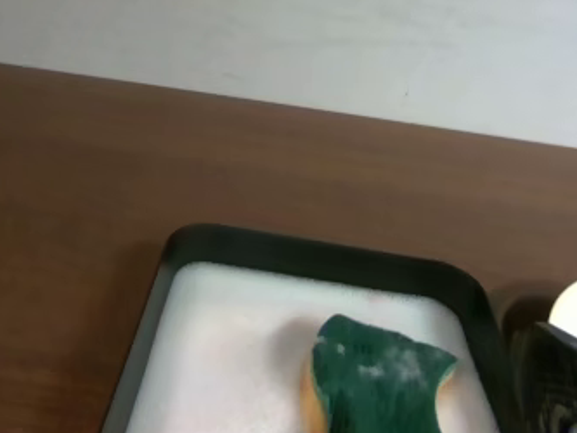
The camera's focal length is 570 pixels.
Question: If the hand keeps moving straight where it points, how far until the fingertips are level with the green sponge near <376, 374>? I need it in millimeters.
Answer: 122 mm or so.

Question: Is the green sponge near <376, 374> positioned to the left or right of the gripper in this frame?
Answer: I'd say right.

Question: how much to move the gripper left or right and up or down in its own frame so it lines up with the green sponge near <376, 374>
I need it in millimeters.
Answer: You'd move 62 mm right and 136 mm down.

